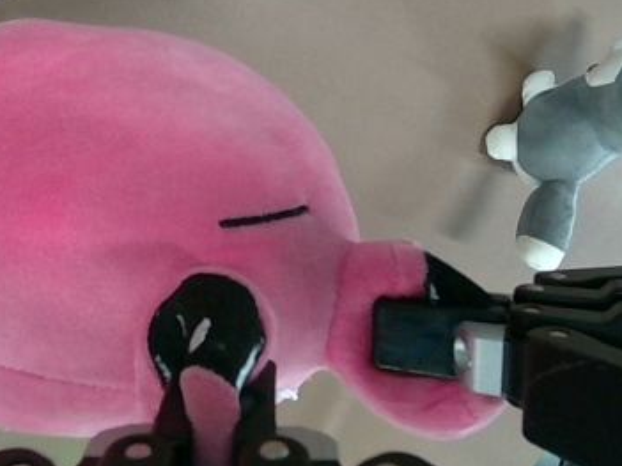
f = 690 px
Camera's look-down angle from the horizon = 46°
